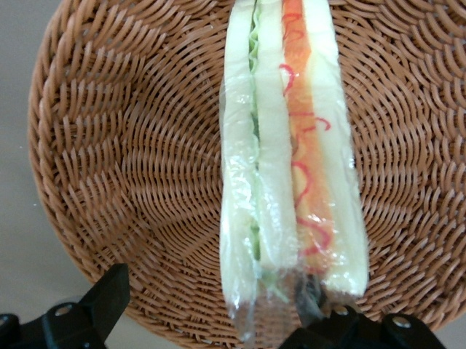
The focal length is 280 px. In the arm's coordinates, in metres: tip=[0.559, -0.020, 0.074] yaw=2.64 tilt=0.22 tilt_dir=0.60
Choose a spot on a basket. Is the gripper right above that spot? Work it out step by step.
Basket: pixel (125, 134)
Going straight down, the gripper lands at: (226, 218)
Gap right in the picture ≈ -0.071 m
Gap up in the picture ≈ 0.066 m
Picture right, in the arm's axes = (cos(yaw), sin(yaw)) = (cos(2.64), sin(2.64)) = (-0.877, 0.481)
Picture up, in the arm's axes = (-sin(yaw), cos(yaw)) = (-0.481, -0.877)
Move = gap right × picture right + gap up × picture up = -0.071 × (-0.877, 0.481) + 0.066 × (-0.481, -0.877) = (0.031, -0.092) m
Target = tip + move = (0.559, -0.020) + (0.031, -0.092) = (0.590, -0.112) m
Length of the move = √(0.031² + (-0.092)²) = 0.097 m
Lined up (within 0.02 m)? 0.097 ≥ 0.02, so no
